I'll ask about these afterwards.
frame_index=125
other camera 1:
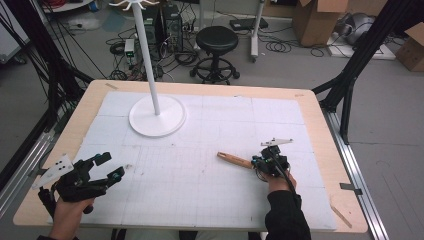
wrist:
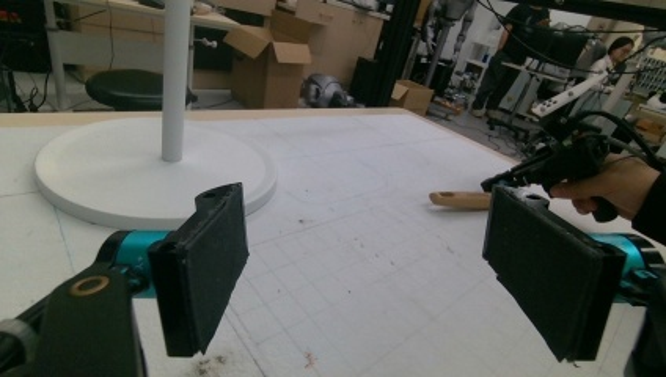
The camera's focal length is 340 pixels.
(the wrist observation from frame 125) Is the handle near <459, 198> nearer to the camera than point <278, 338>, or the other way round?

point <278, 338>

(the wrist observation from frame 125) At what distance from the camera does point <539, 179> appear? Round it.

41 centimeters

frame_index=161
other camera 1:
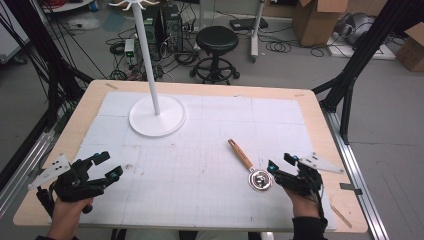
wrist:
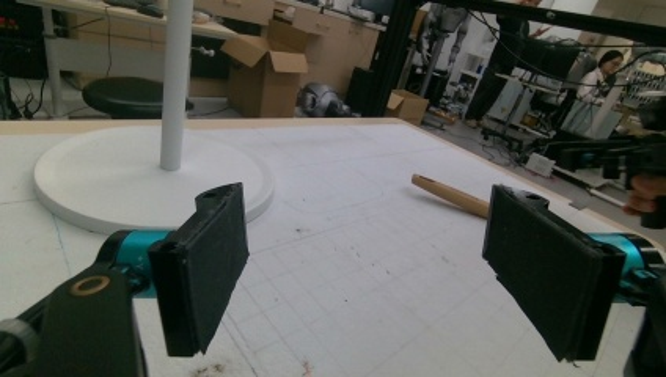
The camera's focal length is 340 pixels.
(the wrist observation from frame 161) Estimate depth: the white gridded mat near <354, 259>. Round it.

30 centimeters

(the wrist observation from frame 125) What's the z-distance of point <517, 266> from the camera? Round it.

9 centimeters

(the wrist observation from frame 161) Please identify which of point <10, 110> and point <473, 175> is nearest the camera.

point <473, 175>

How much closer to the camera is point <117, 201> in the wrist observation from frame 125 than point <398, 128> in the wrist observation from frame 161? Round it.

48 centimeters

